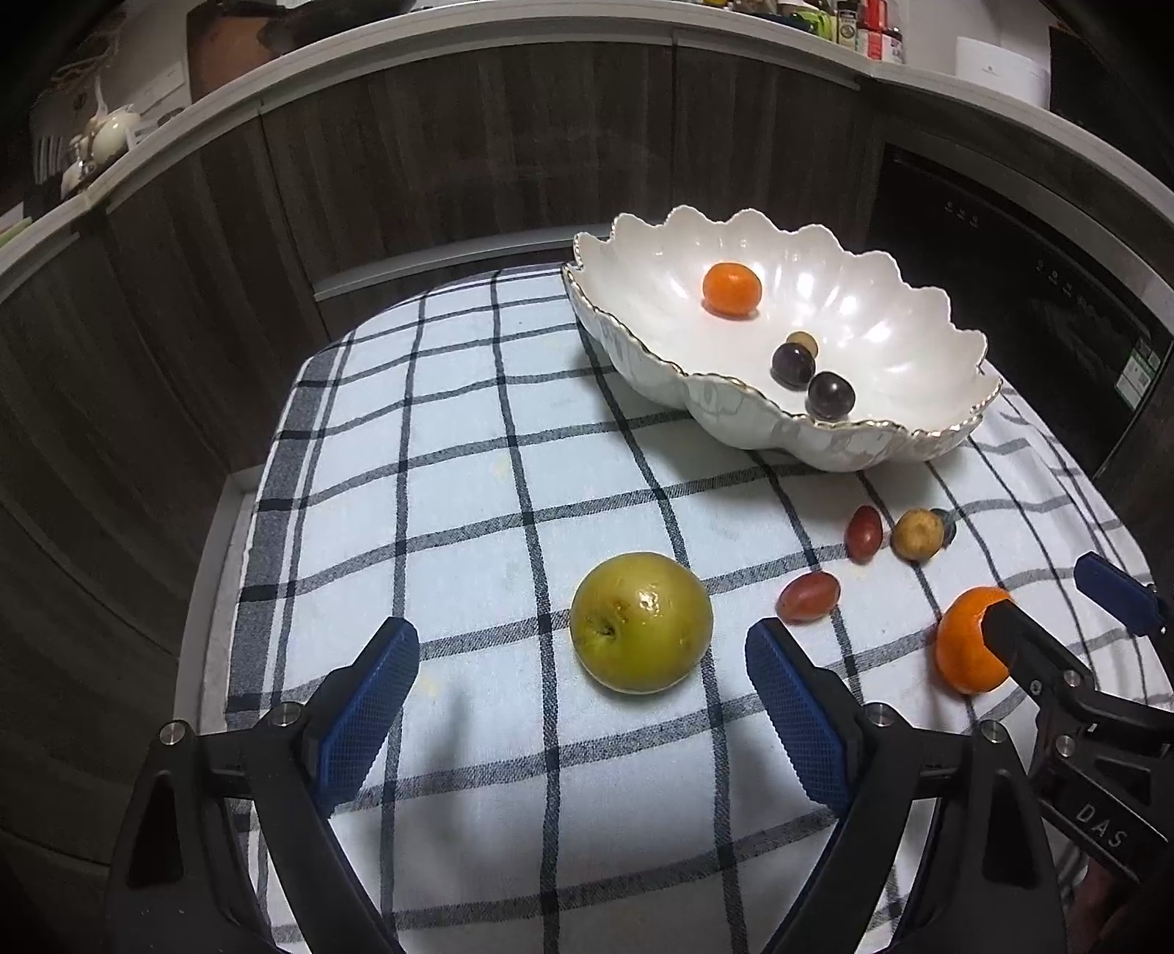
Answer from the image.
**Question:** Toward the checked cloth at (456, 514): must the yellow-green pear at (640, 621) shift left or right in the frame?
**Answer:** Left

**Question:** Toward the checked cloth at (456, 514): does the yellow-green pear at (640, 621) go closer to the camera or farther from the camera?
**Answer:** Farther

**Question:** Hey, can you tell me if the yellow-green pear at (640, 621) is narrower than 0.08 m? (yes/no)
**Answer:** Yes

